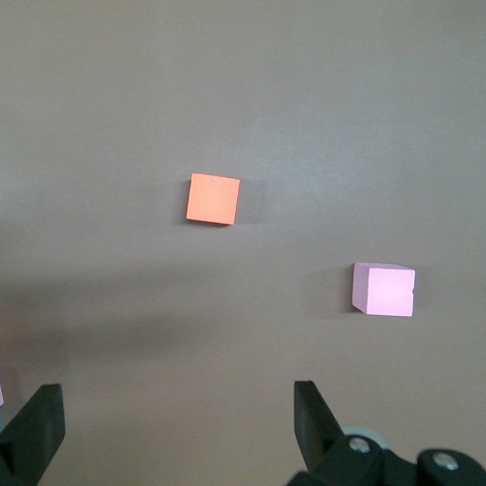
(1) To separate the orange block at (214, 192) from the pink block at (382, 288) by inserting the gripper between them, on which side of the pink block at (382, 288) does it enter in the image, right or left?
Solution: Left.
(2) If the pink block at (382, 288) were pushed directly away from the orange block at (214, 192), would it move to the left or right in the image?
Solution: Right.
